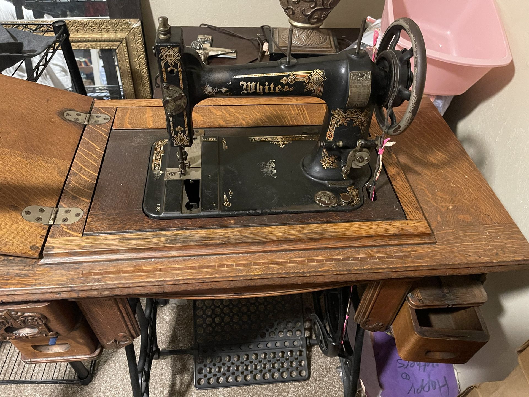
true distance the sewing machine base plate seen at (242,179) to point (451,200): 0.350 m
farther from viewpoint point (60,259) vs point (451,200): Point (451,200)
deeper object, point (265,214) vs point (453,154): Point (453,154)
depth at the sewing machine base plate seen at (242,179): 0.909 m
distance point (60,259) to point (453,154): 0.693 m
